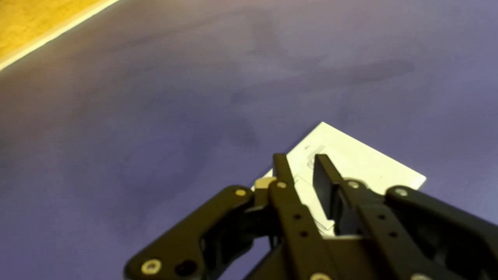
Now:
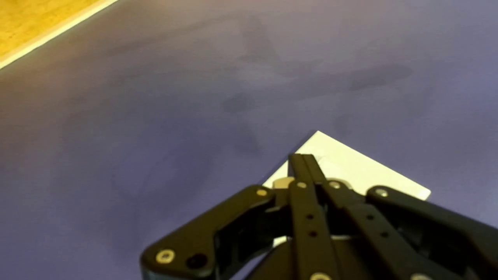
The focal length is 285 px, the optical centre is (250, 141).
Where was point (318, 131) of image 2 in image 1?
[322, 122]
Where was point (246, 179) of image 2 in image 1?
[252, 167]
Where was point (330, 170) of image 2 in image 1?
[334, 159]
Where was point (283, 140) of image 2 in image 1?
[289, 130]
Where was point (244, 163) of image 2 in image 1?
[251, 153]
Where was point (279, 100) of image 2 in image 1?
[285, 93]
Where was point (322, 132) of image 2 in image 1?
[327, 123]
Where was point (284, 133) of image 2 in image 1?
[289, 125]
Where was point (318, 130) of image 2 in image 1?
[322, 121]
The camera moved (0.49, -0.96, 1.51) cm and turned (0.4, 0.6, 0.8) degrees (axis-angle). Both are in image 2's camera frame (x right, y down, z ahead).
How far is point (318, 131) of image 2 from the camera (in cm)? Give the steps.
Same point in image 1: (322, 122)
Lens distortion: small
Corrected for the turn = (322, 122) rotated by (-0.4, -0.6, -0.8) degrees = (319, 123)
Disparity in y = 123 - 131 = -8 px, too small to triangulate
Depth by eye: about 33.1 cm
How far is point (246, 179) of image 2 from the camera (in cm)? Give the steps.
Same point in image 1: (252, 167)
Lens distortion: small
Corrected for the turn = (252, 167) rotated by (-0.4, -0.6, -0.8) degrees = (249, 169)
Disparity in y = 169 - 179 = -10 px
Pixels from centre = 169 - 141 = 28 px
Depth = (focal length * move down - pixels from centre * move ahead) / disparity = (285 * (-0.96) - 28 * 1.51) / (-10) = (-273.6 - 42.28) / (-10) = -315.88 / (-10) = 31.6 cm
